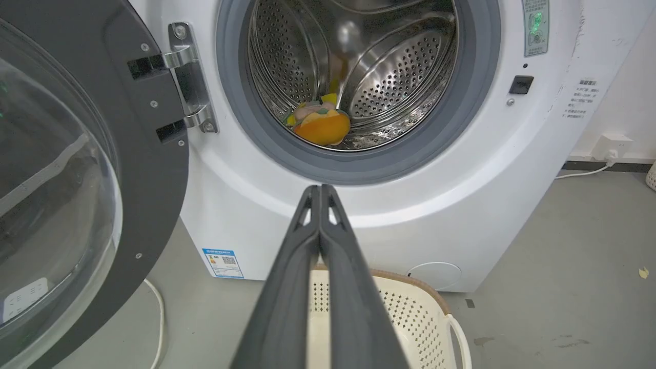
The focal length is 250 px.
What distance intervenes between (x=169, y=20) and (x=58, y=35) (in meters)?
0.119

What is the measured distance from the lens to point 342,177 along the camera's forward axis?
0.403 metres

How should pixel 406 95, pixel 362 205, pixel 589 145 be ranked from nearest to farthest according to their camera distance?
pixel 362 205 → pixel 406 95 → pixel 589 145

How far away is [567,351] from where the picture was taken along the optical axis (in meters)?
0.469

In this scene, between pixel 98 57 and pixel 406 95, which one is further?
pixel 406 95

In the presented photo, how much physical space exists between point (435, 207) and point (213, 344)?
51.2cm

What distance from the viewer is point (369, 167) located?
1.305 feet

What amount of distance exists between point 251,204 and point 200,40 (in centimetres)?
25.1

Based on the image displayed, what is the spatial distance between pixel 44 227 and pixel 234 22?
0.300m

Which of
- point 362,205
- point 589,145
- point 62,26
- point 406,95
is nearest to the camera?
point 62,26

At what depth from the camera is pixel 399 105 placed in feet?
2.169

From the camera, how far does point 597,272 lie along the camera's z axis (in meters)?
0.599

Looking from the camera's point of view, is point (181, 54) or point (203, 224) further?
point (203, 224)

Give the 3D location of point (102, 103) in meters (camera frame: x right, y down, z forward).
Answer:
(-0.213, -0.073, 0.234)

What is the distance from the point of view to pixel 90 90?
22.3cm

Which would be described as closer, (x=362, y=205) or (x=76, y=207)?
(x=76, y=207)

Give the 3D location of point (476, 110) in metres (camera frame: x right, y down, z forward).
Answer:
(0.198, -0.088, 0.320)

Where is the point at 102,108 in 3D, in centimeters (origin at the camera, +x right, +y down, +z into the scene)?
(-21.4, -6.9, 23.5)

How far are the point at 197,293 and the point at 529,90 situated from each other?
737 millimetres

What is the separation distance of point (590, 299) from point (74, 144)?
0.980 meters

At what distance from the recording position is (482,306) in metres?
0.552

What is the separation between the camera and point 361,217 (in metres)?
0.443

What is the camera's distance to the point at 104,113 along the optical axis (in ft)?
0.779
